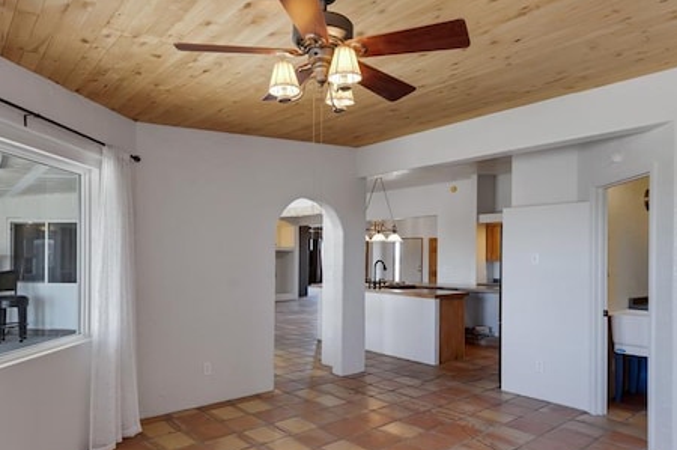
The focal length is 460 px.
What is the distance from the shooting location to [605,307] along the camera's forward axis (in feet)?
14.2

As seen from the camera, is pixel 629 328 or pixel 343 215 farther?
pixel 343 215

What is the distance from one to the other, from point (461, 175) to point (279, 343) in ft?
13.6

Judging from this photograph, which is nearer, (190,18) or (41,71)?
(190,18)

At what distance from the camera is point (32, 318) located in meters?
3.06

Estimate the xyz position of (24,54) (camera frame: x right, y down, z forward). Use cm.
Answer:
(-186, -100, 274)

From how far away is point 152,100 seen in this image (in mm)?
3645

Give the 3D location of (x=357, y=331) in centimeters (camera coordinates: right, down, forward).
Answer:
(23, 134, 560)

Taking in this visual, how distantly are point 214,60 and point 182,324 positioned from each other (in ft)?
8.23

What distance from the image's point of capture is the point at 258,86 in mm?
3392

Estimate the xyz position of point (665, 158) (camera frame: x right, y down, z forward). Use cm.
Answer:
(238, -47, 346)

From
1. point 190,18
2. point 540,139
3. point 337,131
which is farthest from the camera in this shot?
point 337,131

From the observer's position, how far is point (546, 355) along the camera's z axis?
15.3ft

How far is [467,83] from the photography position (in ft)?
11.3

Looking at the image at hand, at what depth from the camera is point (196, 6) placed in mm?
2297

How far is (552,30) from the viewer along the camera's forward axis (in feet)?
8.68

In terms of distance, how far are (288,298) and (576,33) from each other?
1190 centimetres

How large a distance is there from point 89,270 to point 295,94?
2469mm

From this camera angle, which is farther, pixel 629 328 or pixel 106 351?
pixel 629 328

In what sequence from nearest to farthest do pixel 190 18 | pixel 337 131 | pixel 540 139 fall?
pixel 190 18, pixel 540 139, pixel 337 131

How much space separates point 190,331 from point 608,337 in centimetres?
418

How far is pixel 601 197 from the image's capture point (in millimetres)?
4400

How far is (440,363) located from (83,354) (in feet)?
14.3
